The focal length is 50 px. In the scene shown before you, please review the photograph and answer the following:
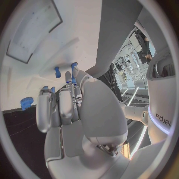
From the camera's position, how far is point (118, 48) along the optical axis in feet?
0.622

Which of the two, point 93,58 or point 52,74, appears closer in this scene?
point 52,74

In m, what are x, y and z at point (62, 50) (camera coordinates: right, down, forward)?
(-0.048, -0.060, 0.079)

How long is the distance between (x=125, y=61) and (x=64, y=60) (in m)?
3.748

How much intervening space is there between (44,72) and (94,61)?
0.599ft

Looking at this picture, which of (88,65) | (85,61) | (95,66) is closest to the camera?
(85,61)

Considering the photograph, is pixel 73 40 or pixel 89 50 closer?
pixel 73 40

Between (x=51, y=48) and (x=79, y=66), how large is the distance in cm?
11.1

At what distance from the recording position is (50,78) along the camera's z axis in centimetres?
12.4

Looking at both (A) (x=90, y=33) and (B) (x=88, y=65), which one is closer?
(A) (x=90, y=33)

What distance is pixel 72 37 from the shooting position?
0.068 metres

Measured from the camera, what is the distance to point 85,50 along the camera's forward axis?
4.64 inches

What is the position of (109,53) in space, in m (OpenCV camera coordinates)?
(0.103, -0.133, 0.201)

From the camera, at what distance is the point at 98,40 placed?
0.104 meters

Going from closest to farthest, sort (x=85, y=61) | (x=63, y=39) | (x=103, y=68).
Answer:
1. (x=63, y=39)
2. (x=85, y=61)
3. (x=103, y=68)

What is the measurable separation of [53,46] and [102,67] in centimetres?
33.4

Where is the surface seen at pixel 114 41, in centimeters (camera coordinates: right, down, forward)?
(9.5, -13.5, 13.1)

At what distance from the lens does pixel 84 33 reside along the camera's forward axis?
0.240 ft

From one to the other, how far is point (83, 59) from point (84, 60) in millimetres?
11

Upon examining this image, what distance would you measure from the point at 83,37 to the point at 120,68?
3787 mm

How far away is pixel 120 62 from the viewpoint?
9.383 ft

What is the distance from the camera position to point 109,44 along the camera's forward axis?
137 millimetres

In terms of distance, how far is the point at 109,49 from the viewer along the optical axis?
0.168m
